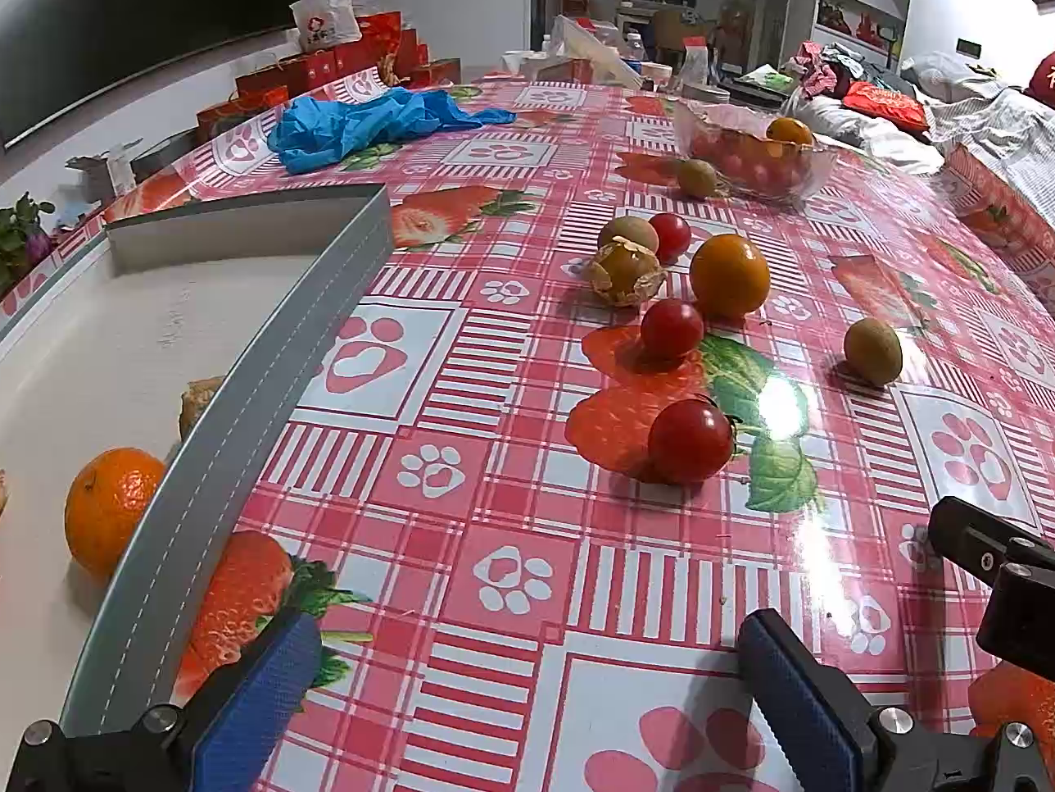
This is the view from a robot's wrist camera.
### Would you mind estimating how wide the cherry tomato is, in mm? Use a full sentence.
The span of the cherry tomato from edge to edge is 25 millimetres.

### Camera distance of the cherry tomato, in mm? Use a full sentence.
Along the camera's viewing axis, the cherry tomato is 128 millimetres out.

### I want to know how far the tray at (262, 391) is from the tablecloth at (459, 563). Use mm. Use a full sentence.
Measured point to point, the tray and the tablecloth are 78 millimetres apart.

